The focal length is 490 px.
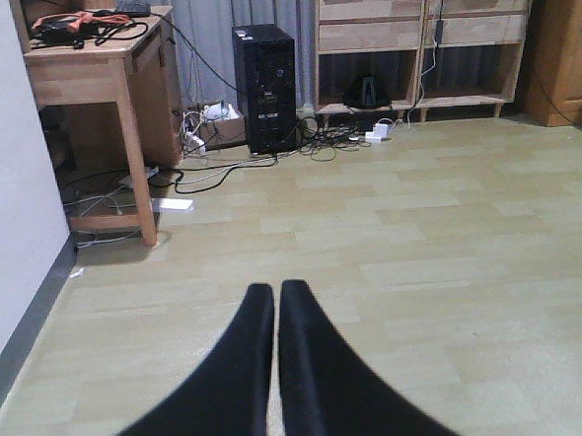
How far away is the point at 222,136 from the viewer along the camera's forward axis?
2.648 m

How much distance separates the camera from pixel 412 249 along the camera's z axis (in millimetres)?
1790

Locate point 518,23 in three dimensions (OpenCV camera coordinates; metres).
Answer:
(1.236, -1.063, 2.681)

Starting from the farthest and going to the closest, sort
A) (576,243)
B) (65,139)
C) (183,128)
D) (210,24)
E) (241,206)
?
1. (210,24)
2. (183,128)
3. (65,139)
4. (241,206)
5. (576,243)

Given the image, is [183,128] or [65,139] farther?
[183,128]

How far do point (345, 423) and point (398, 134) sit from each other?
112.19 inches

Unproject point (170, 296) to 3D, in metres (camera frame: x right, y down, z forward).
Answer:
(-0.388, 0.251, 1.581)

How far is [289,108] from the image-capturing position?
2.490 m

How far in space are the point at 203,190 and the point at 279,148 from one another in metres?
0.547

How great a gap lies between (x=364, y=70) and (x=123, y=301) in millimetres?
2199

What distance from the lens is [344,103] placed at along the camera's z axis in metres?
2.922

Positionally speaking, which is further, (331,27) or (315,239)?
(331,27)

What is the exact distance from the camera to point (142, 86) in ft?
7.444

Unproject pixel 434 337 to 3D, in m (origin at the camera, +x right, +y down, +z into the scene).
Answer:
(0.398, 0.332, 1.403)

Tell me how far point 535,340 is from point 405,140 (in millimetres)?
1537

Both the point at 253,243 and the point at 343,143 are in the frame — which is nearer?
the point at 253,243

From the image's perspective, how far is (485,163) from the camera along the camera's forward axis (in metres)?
2.424

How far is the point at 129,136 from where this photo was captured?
1625 mm

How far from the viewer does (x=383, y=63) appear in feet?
10.146

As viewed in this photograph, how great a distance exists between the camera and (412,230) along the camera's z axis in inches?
74.86

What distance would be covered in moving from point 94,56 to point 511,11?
87.53 inches

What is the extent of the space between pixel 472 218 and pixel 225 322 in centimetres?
107.9

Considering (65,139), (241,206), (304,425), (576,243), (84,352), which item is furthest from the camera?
(65,139)
